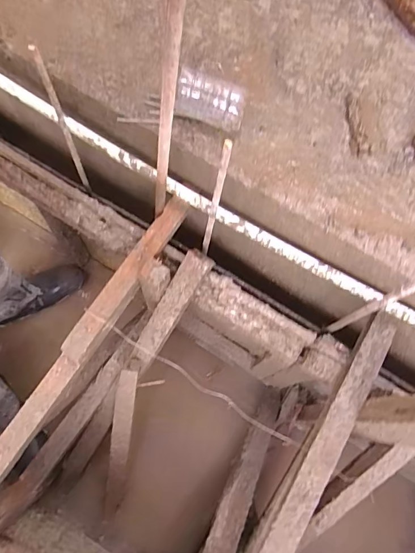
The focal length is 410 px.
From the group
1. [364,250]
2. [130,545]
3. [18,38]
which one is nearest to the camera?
[364,250]

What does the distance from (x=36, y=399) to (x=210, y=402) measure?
546 mm

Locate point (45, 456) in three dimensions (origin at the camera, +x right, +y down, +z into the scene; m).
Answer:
(-0.340, 0.380, 0.862)

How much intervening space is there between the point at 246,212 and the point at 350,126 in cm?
25.0

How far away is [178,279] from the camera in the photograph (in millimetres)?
786

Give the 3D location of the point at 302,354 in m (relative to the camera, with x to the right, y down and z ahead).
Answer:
(0.186, 0.153, 0.805)

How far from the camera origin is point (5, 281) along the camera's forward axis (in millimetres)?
951

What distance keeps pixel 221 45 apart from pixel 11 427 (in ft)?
2.629

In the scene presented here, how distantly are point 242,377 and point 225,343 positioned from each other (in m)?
0.104

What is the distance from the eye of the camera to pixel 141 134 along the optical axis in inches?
30.32

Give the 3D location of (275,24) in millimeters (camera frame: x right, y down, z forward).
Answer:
(140, -520, 845)

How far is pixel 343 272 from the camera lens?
0.754 m

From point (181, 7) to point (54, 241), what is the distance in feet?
3.133

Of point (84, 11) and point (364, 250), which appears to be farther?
point (84, 11)

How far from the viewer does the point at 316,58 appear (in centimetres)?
82.0

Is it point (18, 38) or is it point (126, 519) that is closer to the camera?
point (18, 38)

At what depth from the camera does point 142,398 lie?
1174 millimetres

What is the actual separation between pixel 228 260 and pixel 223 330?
23.3cm

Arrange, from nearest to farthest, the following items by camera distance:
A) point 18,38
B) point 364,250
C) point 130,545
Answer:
point 364,250
point 18,38
point 130,545

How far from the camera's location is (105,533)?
1.035 m

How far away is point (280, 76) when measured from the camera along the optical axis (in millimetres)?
812

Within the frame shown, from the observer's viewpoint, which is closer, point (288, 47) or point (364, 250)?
point (364, 250)

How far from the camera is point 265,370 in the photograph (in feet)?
3.291
